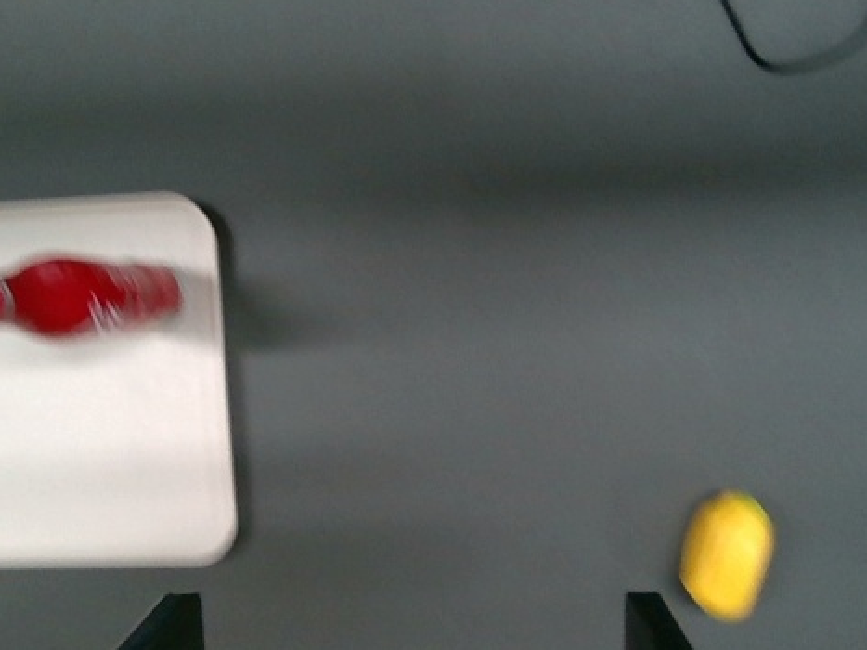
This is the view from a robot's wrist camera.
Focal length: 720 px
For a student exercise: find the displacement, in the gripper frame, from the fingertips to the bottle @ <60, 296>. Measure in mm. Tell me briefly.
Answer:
203 mm left, 58 mm up and 240 mm forward.
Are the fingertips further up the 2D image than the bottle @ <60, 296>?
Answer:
No.
